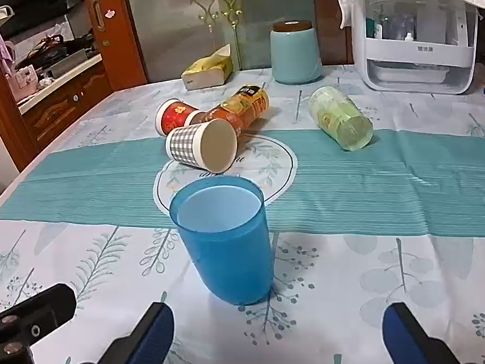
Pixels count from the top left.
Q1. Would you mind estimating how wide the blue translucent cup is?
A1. 6.1 cm wide.

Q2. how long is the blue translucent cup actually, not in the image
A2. About 10.8 cm.

